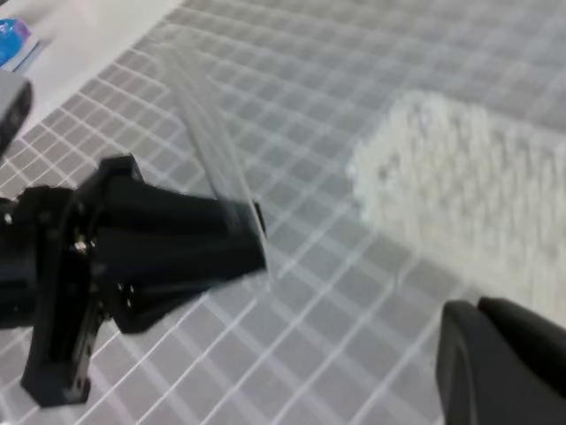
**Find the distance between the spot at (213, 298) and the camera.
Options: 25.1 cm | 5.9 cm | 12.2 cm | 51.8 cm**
51.8 cm

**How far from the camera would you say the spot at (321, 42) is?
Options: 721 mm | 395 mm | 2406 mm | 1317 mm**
721 mm

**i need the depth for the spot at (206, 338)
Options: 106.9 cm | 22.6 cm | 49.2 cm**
49.2 cm

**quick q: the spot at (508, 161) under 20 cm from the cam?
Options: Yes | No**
No

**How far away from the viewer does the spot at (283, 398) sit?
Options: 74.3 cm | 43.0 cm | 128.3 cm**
43.0 cm

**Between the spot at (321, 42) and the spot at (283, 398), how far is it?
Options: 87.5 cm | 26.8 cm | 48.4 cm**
48.4 cm

